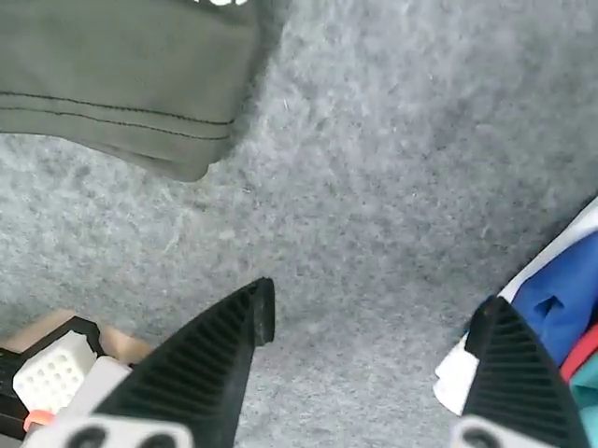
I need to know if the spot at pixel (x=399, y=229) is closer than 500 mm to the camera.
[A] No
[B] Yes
B
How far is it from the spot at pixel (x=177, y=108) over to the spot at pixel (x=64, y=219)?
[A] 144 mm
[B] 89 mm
B
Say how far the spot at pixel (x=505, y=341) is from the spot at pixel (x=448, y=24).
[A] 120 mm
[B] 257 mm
A
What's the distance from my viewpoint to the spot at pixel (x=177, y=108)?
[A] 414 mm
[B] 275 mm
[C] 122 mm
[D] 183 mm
D
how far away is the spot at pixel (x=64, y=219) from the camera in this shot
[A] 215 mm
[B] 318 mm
A
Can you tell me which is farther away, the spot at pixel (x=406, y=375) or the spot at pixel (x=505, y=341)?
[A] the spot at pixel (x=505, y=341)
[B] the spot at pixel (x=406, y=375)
B
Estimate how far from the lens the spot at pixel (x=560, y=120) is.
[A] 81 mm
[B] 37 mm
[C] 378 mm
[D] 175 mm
D
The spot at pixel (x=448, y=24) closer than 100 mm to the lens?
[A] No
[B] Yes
A
